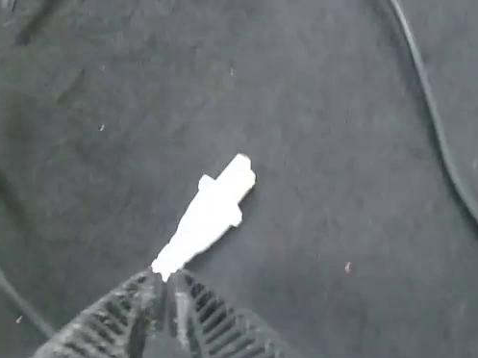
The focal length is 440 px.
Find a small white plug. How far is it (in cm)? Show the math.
Location: (211, 217)
Endpoints: (187, 208), (227, 230)
Apparent size = sqrt((227 - 187)^2 + (230 - 208)^2) = 46 px
Actual size ≈ 1.8 cm
Depth = focal length * actual size / apparent size = 440 * 1.8 / 46 = 17.2 cm
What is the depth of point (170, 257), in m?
0.168
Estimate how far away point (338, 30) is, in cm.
17.2
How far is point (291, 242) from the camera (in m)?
0.174
